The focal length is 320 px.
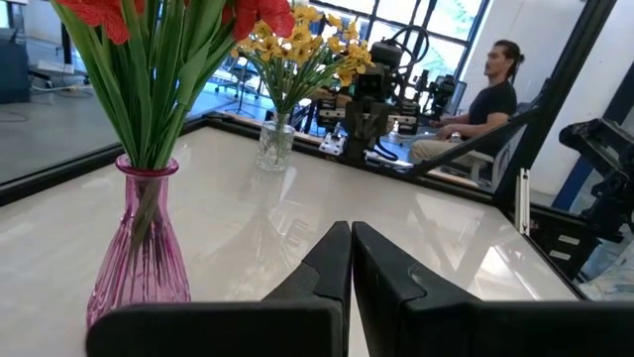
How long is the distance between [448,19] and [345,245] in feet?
12.969

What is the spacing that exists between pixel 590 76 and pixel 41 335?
3.845 metres

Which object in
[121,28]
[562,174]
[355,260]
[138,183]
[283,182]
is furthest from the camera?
[562,174]

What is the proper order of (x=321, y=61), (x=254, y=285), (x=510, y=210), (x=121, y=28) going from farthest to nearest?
(x=510, y=210)
(x=321, y=61)
(x=254, y=285)
(x=121, y=28)

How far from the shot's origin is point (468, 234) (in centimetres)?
57.4

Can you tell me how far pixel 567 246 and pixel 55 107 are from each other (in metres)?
3.698

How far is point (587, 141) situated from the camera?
712 millimetres

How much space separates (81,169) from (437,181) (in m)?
0.686

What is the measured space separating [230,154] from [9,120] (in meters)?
2.760

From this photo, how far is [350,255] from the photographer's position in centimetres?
8.1

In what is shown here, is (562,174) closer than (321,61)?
No

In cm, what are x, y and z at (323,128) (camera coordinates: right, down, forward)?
(0.7, -10.1, 61.1)

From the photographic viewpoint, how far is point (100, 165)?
470 mm

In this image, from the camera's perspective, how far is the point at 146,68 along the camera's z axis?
0.512 ft

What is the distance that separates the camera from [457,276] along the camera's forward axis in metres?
0.436

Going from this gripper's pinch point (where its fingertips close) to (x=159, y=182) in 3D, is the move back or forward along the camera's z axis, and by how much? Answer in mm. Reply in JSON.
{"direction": "forward", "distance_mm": 87}

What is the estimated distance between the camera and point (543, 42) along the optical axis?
324.2 cm

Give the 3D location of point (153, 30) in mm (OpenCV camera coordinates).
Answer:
(-82, -74, 155)

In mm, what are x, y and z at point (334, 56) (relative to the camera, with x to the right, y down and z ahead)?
(23, -201, 513)

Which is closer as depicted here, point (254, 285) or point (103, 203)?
point (254, 285)

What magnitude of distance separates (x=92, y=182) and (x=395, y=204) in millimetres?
491

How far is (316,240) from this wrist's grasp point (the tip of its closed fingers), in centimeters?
33.1

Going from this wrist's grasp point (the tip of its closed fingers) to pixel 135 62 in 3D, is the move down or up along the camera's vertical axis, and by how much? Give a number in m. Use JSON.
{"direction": "up", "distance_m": 0.076}

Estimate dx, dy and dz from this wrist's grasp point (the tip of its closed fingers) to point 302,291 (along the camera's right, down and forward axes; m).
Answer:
(-0.013, 0.002, -0.047)

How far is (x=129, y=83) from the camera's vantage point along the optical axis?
0.526 ft

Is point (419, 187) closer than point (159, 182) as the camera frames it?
No

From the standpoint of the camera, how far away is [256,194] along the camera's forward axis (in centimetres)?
51.2
